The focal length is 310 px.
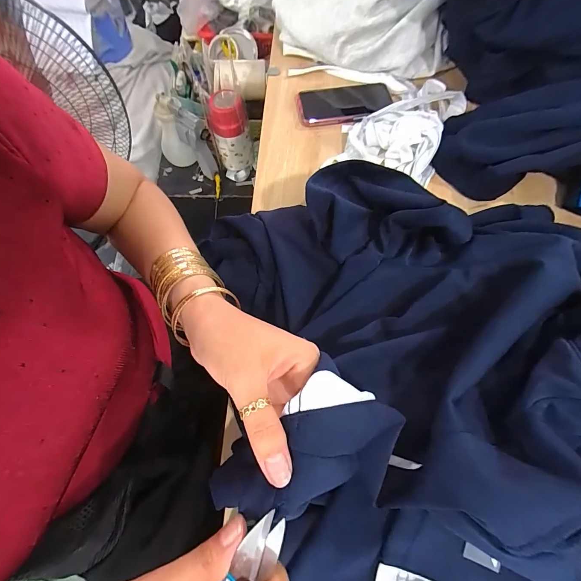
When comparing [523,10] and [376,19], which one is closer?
[523,10]

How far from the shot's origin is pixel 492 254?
0.33 meters

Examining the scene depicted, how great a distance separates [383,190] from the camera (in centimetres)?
37.0

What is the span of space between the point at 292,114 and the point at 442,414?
528 millimetres

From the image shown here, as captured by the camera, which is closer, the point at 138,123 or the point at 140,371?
the point at 140,371

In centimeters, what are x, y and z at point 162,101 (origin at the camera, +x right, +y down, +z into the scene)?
(-32.6, -47.6, 78.0)

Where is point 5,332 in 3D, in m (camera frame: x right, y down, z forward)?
(-0.152, 0.023, 0.155)

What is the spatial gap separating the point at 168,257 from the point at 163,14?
1.72m

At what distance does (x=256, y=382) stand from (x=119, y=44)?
141.6cm

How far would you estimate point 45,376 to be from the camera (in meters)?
0.17

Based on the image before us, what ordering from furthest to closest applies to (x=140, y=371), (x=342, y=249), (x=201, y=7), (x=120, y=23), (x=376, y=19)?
1. (x=120, y=23)
2. (x=201, y=7)
3. (x=376, y=19)
4. (x=342, y=249)
5. (x=140, y=371)

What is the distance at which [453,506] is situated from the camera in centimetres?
20.7

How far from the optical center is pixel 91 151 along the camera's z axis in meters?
0.23

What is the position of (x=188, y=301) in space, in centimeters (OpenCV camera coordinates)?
(-7.1, 0.8, 21.1)

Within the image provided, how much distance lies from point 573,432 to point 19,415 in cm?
36.6

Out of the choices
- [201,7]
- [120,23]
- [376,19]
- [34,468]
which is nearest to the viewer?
[34,468]

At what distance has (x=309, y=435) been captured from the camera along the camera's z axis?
159mm

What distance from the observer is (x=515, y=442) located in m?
0.24

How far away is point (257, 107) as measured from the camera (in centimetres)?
91.0

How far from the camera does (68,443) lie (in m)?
0.19

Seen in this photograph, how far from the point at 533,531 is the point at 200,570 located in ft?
0.65

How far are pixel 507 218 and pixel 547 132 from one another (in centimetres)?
12.8

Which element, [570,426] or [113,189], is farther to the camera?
[113,189]
